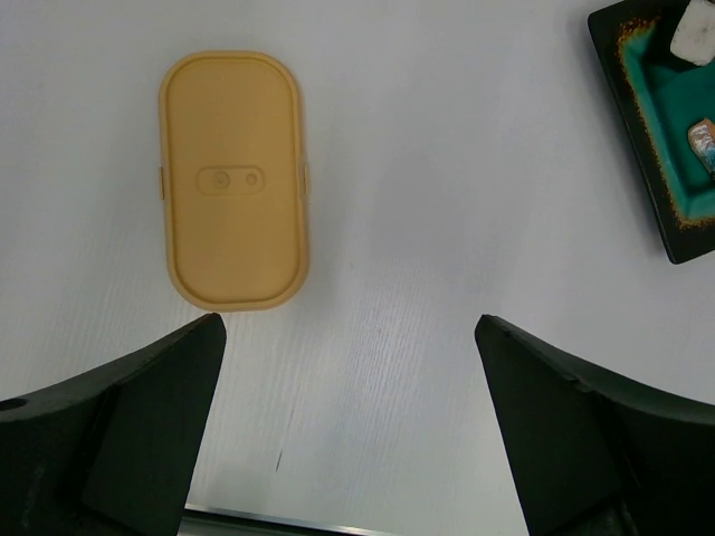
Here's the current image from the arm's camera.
- Which way along the image's horizontal axis does the lid need to go to meet the teal plate at pixel column 664, row 95? Reply with left or right.
- Right.
- do the fingertips overshoot the teal plate at pixel column 664, row 95 when the gripper goes 19 centimetres forward? Answer yes or no.
- No.
- When the lid is moved to the teal plate at pixel column 664, row 95, is the motion up or down in the image?
- Up.
